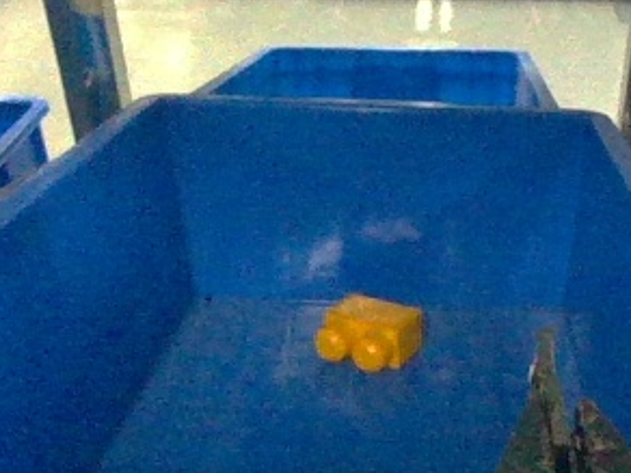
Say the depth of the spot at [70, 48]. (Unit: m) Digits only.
1.101

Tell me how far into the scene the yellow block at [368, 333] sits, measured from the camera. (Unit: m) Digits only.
0.627

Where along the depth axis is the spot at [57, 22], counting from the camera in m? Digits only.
1.102

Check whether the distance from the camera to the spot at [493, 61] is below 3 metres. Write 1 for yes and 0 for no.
1

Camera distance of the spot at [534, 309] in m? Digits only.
0.692

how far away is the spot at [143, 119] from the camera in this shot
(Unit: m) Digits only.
0.653

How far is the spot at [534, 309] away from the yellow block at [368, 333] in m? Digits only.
0.154

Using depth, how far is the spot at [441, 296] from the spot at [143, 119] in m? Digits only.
0.266

